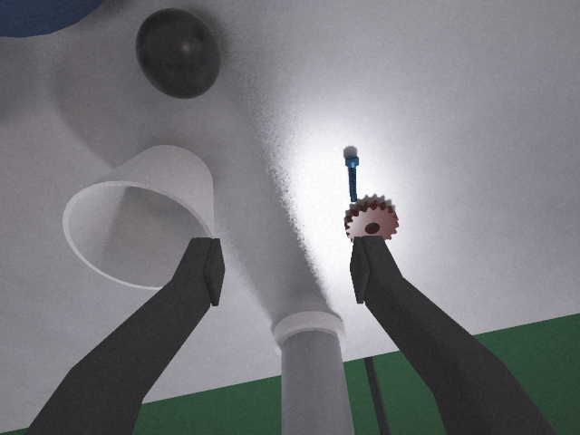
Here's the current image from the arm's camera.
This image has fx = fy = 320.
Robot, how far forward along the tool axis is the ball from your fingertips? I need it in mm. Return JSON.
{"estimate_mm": 95}

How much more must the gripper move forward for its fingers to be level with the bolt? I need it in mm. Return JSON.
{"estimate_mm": 132}

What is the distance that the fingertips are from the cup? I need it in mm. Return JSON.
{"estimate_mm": 180}

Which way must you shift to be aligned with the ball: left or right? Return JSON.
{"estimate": "left"}

